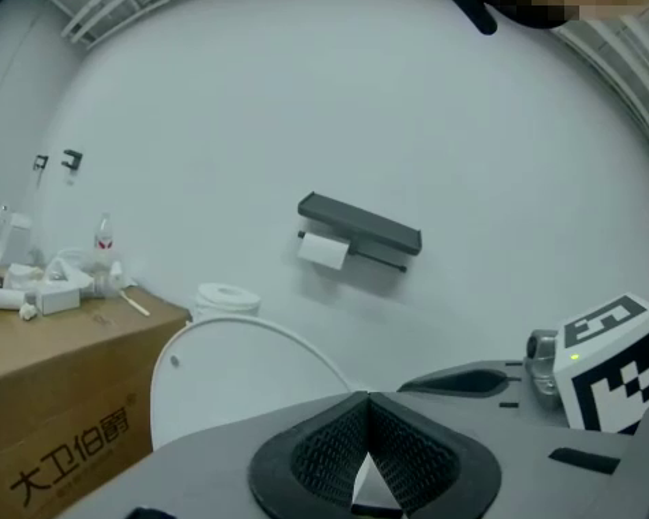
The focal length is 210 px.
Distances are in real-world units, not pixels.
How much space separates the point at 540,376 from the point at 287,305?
52.4 centimetres

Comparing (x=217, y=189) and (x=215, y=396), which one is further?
(x=217, y=189)

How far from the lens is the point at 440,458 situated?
4.2cm

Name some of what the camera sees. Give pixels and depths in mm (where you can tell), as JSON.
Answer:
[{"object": "lid", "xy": [234, 370]}, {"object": "wall shelf", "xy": [360, 228], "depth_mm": 431}]

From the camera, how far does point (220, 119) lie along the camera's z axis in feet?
1.952

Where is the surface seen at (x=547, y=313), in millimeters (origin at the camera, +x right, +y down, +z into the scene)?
(703, 149, 413)

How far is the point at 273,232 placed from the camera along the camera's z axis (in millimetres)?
548

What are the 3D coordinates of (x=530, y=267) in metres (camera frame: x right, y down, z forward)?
(0.602, 0.000, 0.431)

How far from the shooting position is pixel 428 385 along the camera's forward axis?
5.90 inches

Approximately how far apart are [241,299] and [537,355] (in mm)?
364

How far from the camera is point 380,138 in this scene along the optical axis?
49.9 cm

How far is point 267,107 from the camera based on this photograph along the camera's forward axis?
22.25 inches

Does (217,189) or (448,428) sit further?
(217,189)

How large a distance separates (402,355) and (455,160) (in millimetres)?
553

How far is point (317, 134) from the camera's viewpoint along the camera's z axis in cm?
52.7

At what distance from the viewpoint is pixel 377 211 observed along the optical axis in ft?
1.643

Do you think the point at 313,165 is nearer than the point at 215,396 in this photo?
No

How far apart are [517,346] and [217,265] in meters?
0.932
